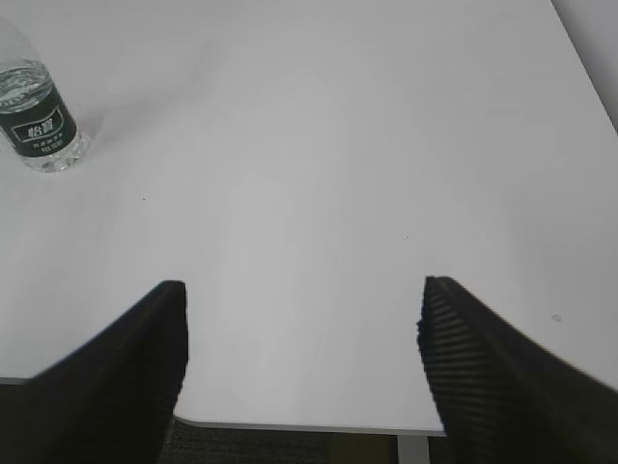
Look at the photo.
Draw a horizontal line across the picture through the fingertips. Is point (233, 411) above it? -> no
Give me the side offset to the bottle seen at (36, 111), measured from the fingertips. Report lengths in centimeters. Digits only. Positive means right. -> -20.8
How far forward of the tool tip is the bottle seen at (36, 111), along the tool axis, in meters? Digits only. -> 0.284
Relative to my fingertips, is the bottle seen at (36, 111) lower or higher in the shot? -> higher
